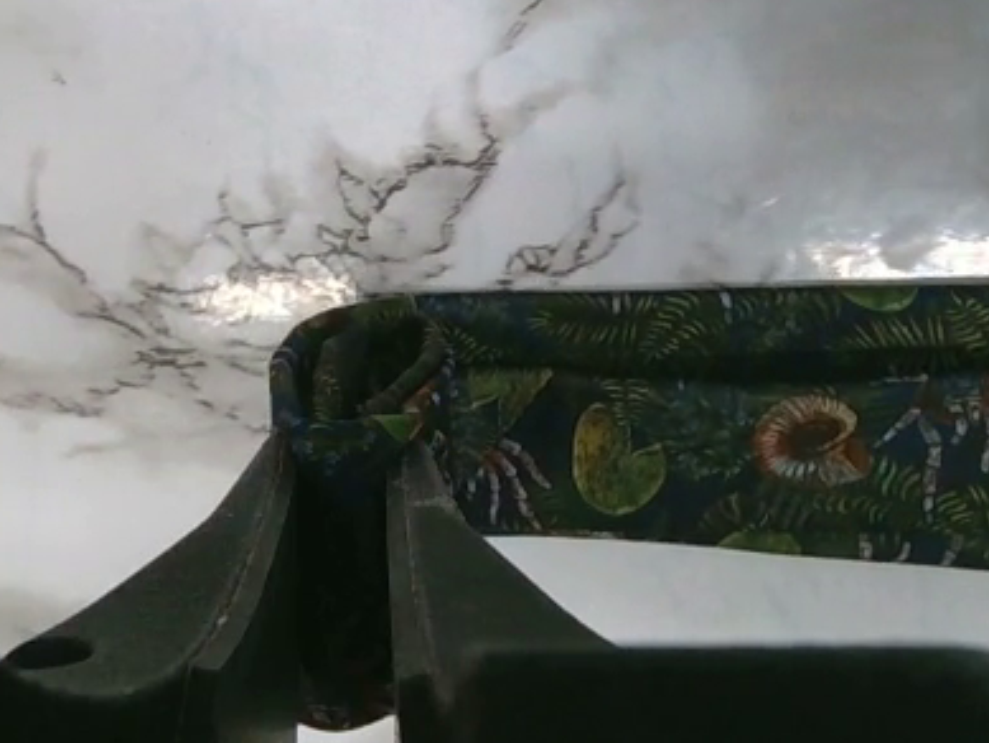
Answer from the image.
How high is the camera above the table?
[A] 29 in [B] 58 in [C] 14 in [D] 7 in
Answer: D
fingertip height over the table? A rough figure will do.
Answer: 2 in
